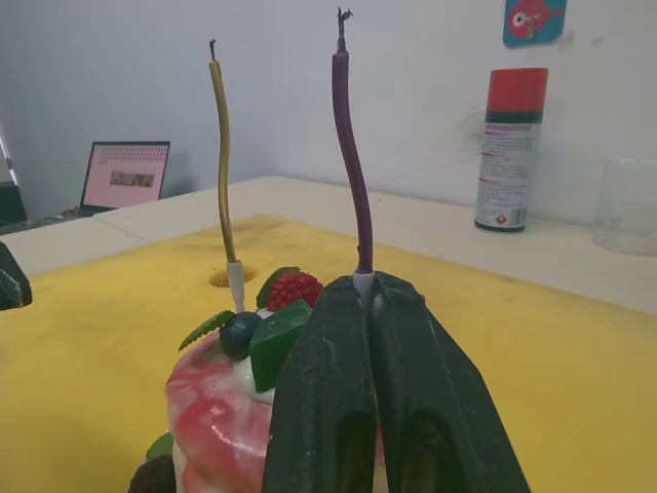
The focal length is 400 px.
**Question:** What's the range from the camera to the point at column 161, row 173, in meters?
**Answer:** 1.145 meters

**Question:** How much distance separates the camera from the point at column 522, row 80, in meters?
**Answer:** 0.442 meters

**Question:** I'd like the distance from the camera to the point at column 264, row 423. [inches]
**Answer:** 4.3 inches

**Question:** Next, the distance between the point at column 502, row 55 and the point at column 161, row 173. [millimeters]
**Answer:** 931 millimeters

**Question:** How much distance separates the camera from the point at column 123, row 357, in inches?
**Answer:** 9.8 inches

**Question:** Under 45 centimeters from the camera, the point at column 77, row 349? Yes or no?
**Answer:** yes

